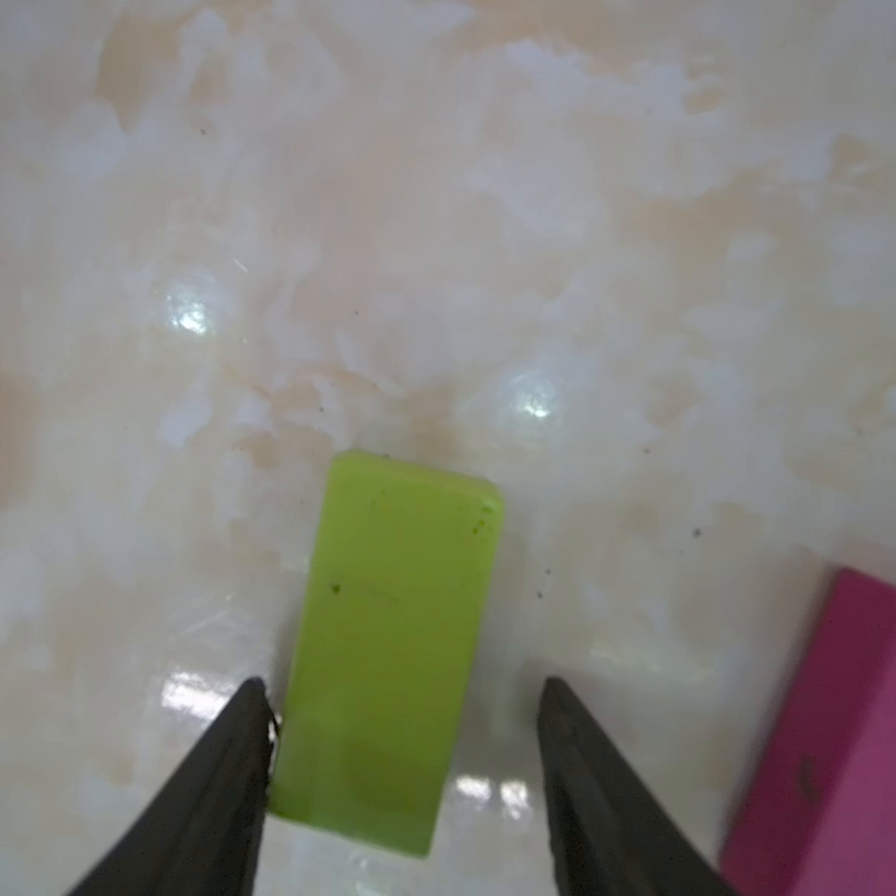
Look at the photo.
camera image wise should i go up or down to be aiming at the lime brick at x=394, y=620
up
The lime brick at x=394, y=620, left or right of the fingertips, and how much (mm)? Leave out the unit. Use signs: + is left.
+4
